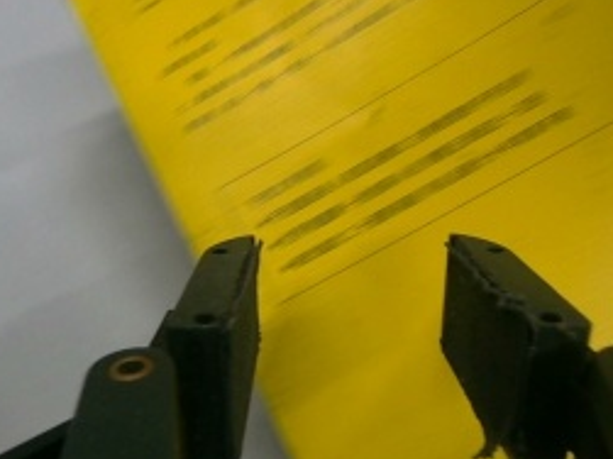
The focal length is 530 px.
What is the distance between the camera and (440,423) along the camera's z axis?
12.3cm

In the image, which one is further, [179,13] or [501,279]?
[179,13]

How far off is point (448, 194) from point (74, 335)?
4.05 inches

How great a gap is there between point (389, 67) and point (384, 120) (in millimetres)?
14

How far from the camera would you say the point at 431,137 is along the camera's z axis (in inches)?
5.18

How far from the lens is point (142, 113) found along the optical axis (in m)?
0.140

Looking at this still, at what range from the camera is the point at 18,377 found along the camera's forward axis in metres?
0.129

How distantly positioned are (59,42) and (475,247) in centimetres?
17.8

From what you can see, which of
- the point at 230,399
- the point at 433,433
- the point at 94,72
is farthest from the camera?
the point at 94,72

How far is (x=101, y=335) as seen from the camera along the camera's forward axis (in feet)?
0.460

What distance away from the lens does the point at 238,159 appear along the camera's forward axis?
13.6cm

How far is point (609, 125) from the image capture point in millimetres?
127

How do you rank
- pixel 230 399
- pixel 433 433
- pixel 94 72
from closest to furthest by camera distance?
1. pixel 230 399
2. pixel 433 433
3. pixel 94 72

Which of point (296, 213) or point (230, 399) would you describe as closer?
point (230, 399)

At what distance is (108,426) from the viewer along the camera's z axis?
5.5 cm

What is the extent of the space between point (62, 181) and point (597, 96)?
15.2cm

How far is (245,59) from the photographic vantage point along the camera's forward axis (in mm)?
138

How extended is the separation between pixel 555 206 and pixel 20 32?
19.2cm

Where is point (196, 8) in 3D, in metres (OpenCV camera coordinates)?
(-0.029, -0.059, 0.141)

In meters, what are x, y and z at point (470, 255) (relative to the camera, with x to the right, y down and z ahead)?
(0.028, 0.004, 0.089)

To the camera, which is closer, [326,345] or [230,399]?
[230,399]

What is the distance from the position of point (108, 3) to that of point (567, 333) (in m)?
0.139

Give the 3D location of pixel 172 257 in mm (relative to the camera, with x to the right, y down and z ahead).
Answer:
(-40, 9, 160)
